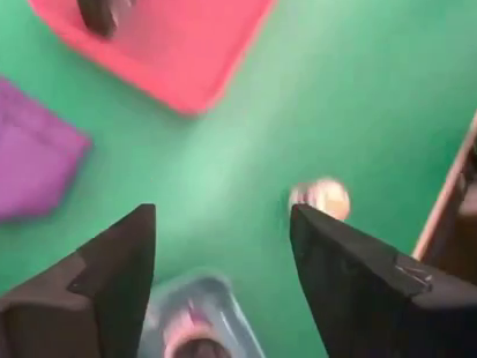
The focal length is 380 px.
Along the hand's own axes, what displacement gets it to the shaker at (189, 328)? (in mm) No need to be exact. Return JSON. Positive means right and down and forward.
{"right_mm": -11, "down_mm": 157, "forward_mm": 115}
